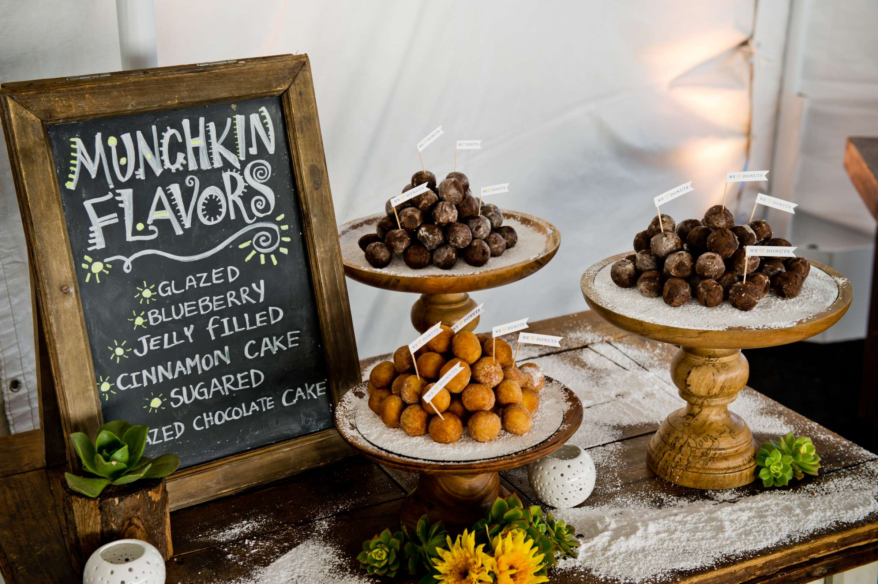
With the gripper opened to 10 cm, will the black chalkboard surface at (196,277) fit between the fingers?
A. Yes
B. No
B
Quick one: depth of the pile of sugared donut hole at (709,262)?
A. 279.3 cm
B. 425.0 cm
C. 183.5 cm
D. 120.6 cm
D
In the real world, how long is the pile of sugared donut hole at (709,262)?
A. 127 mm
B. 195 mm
B
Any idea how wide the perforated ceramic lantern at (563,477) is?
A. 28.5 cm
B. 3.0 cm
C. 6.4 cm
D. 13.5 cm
C
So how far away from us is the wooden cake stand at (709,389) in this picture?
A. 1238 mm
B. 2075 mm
A
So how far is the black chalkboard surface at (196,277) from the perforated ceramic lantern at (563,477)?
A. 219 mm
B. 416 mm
B
